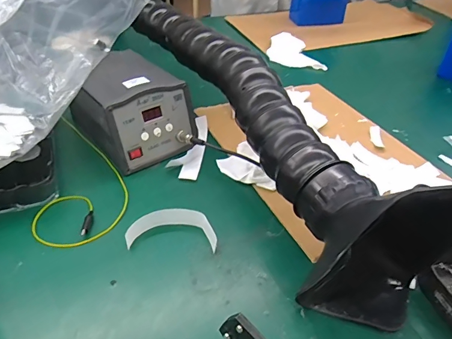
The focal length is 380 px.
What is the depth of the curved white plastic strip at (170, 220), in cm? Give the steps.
Edges: (125, 234), (217, 238)
True size: about 10.6 cm
Size in pixels = sqrt((217 - 125)^2 + (238 - 234)^2) = 92 px
Distance = focal length * true size / size in pixels = 380 * 10.6 / 92 = 43.8 cm
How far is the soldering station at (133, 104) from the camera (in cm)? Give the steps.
Edges: (102, 59), (188, 149)
True size: about 19.2 cm
Size in pixels = sqrt((188 - 102)^2 + (149 - 59)^2) = 124 px
Distance = focal length * true size / size in pixels = 380 * 19.2 / 124 = 58.8 cm
